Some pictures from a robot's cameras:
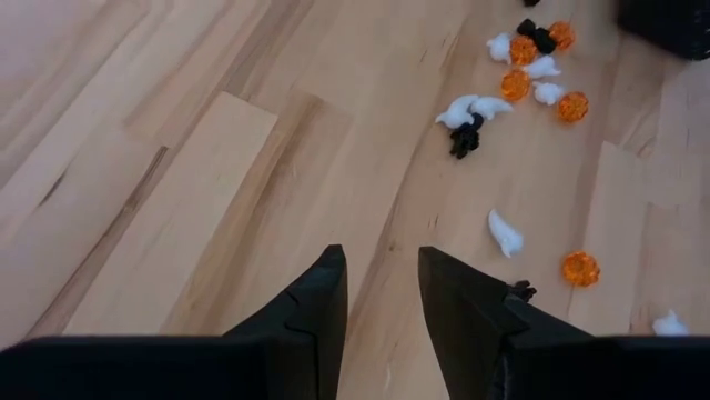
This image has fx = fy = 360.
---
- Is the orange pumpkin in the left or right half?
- Right.
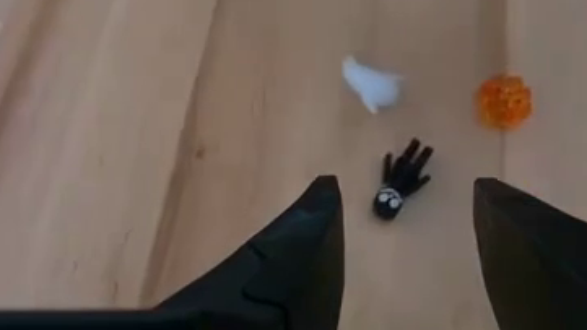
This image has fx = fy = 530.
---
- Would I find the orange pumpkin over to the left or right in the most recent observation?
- Right.
